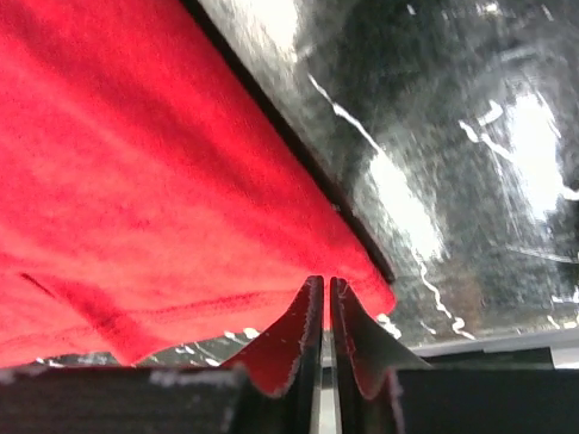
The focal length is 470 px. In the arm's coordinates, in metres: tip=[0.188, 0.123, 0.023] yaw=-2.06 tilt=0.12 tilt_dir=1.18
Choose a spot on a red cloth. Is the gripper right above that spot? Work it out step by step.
Red cloth: at (131, 214)
Where the gripper would land: (328, 266)
Offset right in the image ≈ -0.063 m
Offset up in the image ≈ 0.016 m
Image right, in the arm's axes = (cos(yaw), sin(yaw)) = (cos(-2.06), sin(-2.06)) = (-0.470, -0.883)
Image up, in the arm's axes = (-sin(yaw), cos(yaw)) = (0.883, -0.470)
Move = offset right · image right + offset up · image up = -0.063 · (-0.470, -0.883) + 0.016 · (0.883, -0.470) = (0.044, 0.048) m
Target = tip + move = (0.188, 0.123) + (0.044, 0.048) = (0.232, 0.171) m
Distance to move = √(0.044² + 0.048²) = 0.065 m
Lined up (within 0.02 m)? 0.065 ≥ 0.02, so no
